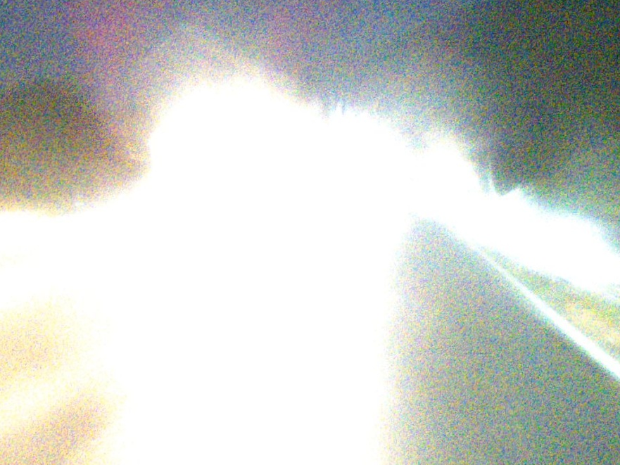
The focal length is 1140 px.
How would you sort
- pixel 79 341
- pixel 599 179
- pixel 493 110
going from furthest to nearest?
1. pixel 493 110
2. pixel 599 179
3. pixel 79 341

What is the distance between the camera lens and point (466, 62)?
7713cm

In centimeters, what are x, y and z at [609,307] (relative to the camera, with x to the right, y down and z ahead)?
(346, 83, 1294)

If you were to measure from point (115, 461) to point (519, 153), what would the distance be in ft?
239

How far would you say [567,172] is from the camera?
3899 cm

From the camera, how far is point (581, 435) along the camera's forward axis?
7101 mm

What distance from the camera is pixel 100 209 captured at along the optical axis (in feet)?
92.1

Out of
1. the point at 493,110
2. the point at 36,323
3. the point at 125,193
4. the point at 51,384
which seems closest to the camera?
the point at 51,384

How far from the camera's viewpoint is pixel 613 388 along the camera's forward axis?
8455 millimetres

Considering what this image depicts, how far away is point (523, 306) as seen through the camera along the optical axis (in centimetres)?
1414

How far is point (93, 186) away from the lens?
27.2m

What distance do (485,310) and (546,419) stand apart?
6.16 metres

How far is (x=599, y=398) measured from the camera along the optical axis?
8.17 metres

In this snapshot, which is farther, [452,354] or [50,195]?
[50,195]

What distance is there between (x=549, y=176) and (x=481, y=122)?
108ft

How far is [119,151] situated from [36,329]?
1762 centimetres

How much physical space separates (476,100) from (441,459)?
237 feet

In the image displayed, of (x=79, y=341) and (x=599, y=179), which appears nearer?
(x=79, y=341)

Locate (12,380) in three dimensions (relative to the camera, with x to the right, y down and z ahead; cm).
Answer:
(-225, 107, 903)

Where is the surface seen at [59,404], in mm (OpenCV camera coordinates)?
(-1646, 1086, 7832)

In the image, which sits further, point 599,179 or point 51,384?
point 599,179

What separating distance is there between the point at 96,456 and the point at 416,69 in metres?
72.8

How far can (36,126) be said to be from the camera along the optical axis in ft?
75.7
